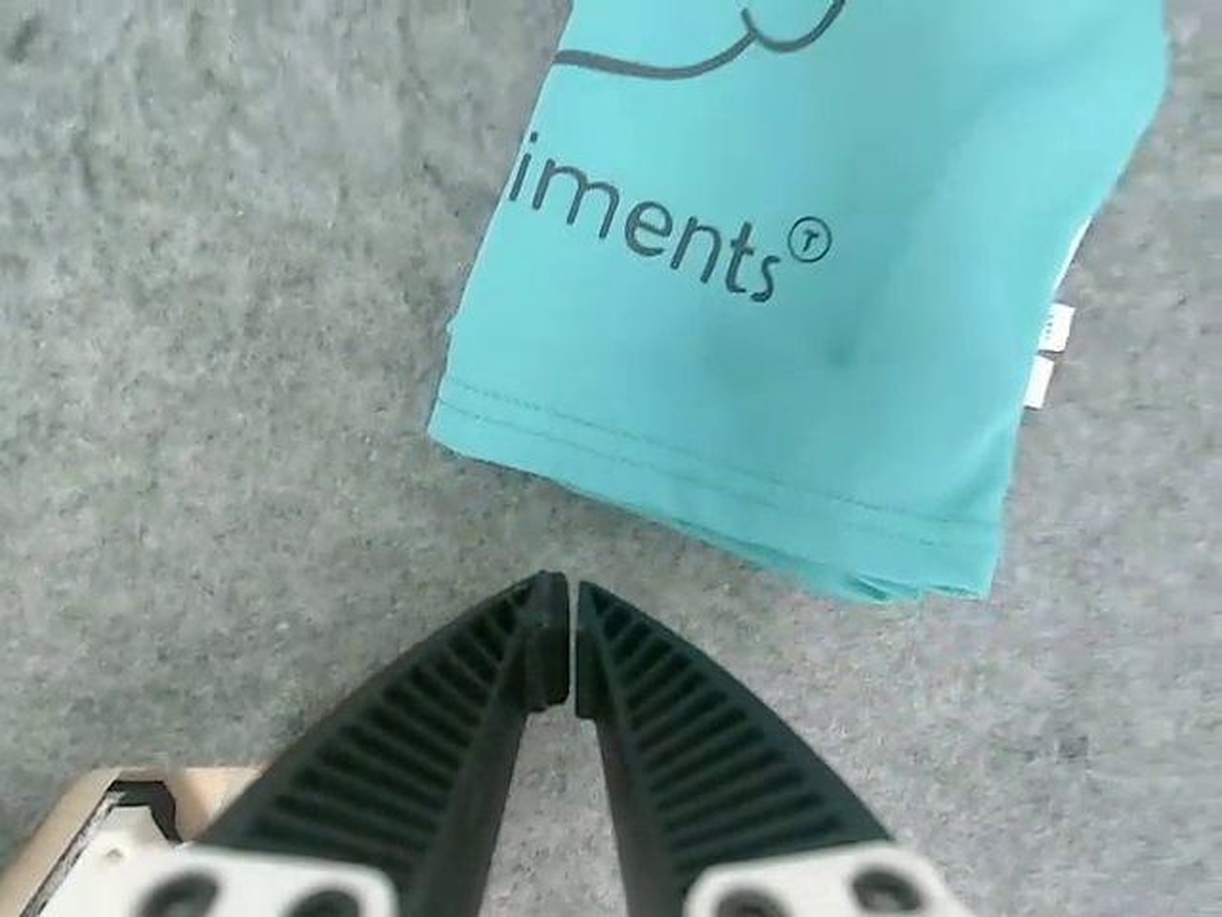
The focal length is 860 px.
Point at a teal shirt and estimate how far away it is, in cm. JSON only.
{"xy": [787, 220], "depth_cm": 22.2}
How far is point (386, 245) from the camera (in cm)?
25.2
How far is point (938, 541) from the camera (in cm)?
21.0
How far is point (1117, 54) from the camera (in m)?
0.221
